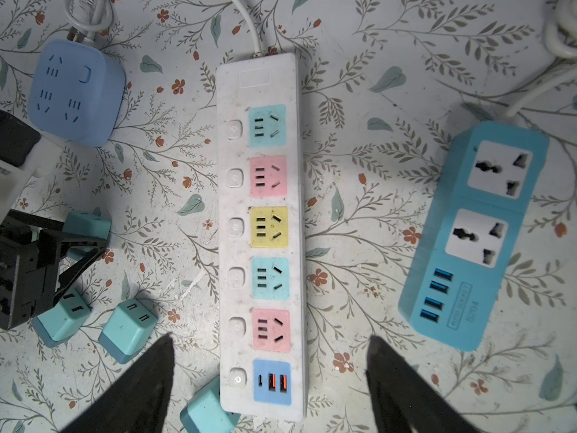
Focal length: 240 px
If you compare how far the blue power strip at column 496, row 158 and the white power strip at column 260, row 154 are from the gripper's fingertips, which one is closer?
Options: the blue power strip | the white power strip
the white power strip

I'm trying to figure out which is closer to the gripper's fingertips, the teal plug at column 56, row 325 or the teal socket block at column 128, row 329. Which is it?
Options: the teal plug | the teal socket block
the teal socket block

